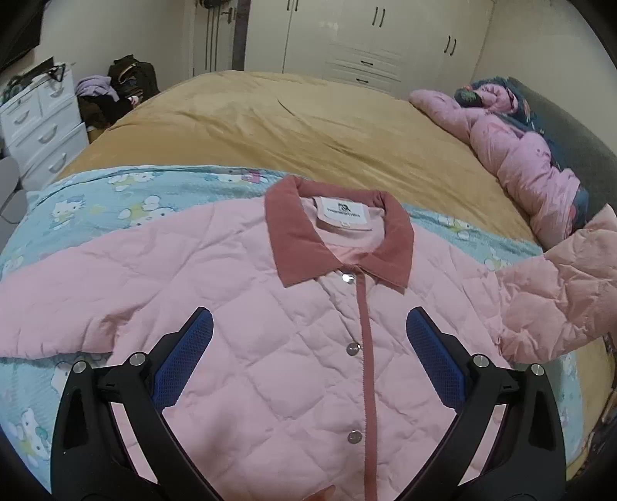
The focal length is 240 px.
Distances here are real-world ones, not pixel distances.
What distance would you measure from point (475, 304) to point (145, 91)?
2158 mm

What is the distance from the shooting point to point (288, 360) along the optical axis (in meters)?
0.22

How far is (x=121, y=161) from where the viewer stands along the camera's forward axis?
39.8cm

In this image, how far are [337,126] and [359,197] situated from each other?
1.283 feet

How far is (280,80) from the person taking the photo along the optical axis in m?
1.03

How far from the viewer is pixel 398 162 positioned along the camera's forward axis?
1.874ft

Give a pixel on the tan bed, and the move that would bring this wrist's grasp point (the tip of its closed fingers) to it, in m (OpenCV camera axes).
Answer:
(309, 127), offset (0.003, -0.364, 0.477)

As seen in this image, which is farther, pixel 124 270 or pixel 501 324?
pixel 501 324

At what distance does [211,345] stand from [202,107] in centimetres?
75.5

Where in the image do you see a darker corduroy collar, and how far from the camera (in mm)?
[297, 239], 296 mm

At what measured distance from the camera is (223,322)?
227mm

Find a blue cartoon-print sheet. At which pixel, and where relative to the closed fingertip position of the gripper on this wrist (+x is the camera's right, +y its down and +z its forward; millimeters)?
[116,193], offset (-365, -134, 204)

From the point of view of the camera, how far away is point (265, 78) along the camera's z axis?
3.423 ft

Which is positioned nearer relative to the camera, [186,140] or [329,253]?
[329,253]

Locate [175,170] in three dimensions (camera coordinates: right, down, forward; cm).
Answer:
(-25.9, -14.7, 39.7)

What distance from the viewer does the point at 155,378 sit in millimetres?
57

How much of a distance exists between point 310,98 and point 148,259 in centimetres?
89.4

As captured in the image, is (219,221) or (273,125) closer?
(219,221)

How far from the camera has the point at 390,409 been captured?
0.19m

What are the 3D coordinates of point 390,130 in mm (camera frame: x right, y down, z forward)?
(299, -416, 748)
